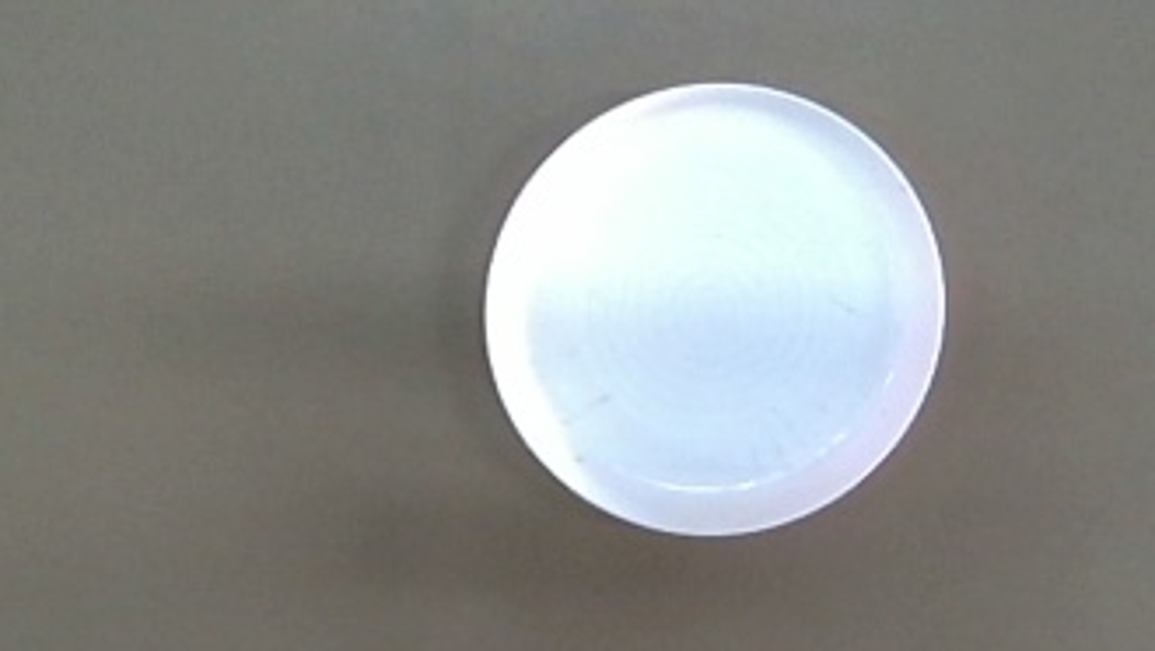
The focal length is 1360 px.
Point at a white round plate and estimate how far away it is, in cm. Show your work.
Pixel: (712, 299)
Edge pixels: (488, 309), (943, 309)
Apparent size = 943 − 488 = 455 px
True size ≈ 18.4 cm
Distance = focal length × true size / apparent size = 1360 × 18.4 / 455 = 55.0 cm
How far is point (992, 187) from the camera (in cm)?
54.9
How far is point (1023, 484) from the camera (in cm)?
57.7
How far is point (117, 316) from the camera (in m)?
0.56
